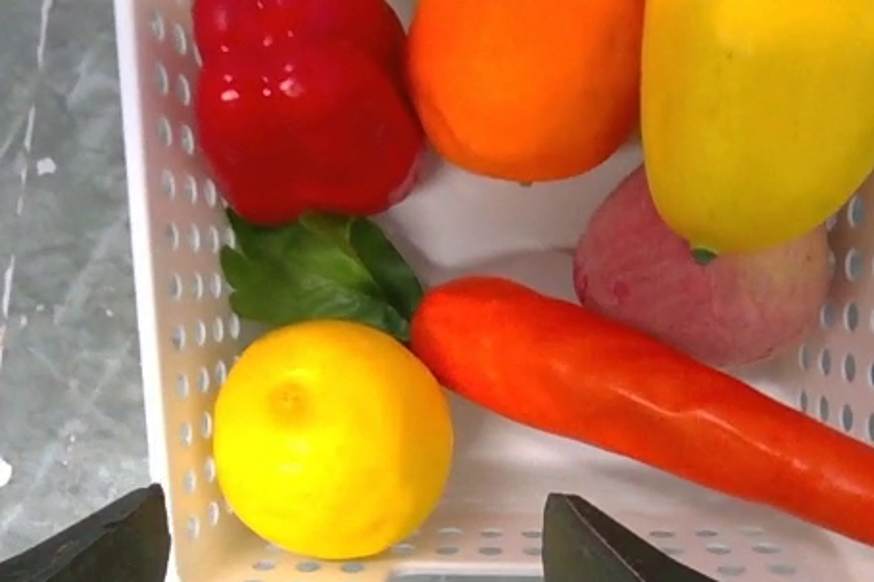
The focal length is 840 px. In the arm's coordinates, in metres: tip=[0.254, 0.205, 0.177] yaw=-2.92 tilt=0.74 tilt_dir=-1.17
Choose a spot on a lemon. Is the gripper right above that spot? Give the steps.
Lemon: pixel (329, 402)
Where the gripper would land: (424, 418)
Error right in the image ≈ -0.026 m
Error up in the image ≈ 0.006 m
Image right, in the arm's axes = (cos(yaw), sin(yaw)) = (cos(-2.92), sin(-2.92)) = (-0.976, -0.220)
Image up, in the arm's axes = (-sin(yaw), cos(yaw)) = (0.220, -0.976)
Move = error right × image right + error up × image up = -0.026 × (-0.976, -0.220) + 0.006 × (0.220, -0.976) = (0.027, 0.000) m
New position = tip + move = (0.254, 0.205) + (0.027, 0.000) = (0.281, 0.205) m
Distance to move = √(0.027² + 0.000²) = 0.027 m
Lined up (within 0.02 m)? 0.027 ≥ 0.02, so no
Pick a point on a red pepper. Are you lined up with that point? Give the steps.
Red pepper: pixel (308, 120)
Where the gripper would land: (424, 418)
Error right in the image ≈ -0.029 m
Error up in the image ≈ 0.083 m
Image right, in the arm's axes = (cos(yaw), sin(yaw)) = (cos(-2.92), sin(-2.92)) = (-0.976, -0.220)
Image up, in the arm's axes = (-sin(yaw), cos(yaw)) = (0.220, -0.976)
Move = error right × image right + error up × image up = -0.029 × (-0.976, -0.220) + 0.083 × (0.220, -0.976) = (0.047, -0.075) m
New position = tip + move = (0.254, 0.205) + (0.047, -0.075) = (0.301, 0.130) m
Distance to move = √(0.047² + (-0.075)²) = 0.089 m
Lined up (within 0.02 m)? 0.089 ≥ 0.02, so no
